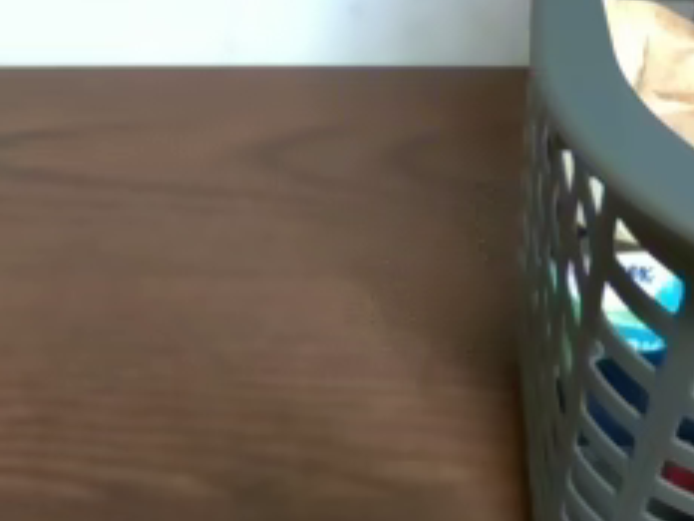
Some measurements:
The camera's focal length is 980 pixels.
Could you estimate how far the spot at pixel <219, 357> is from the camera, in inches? 20.0 in.
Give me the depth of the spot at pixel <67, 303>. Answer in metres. 0.532 m.
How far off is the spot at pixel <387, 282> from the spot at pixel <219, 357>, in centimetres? 10.5 cm.
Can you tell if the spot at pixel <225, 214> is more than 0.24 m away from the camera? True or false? True.
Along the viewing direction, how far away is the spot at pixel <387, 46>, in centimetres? 69.4 cm.
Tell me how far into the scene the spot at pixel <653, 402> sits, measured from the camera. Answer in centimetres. 25.2 cm.
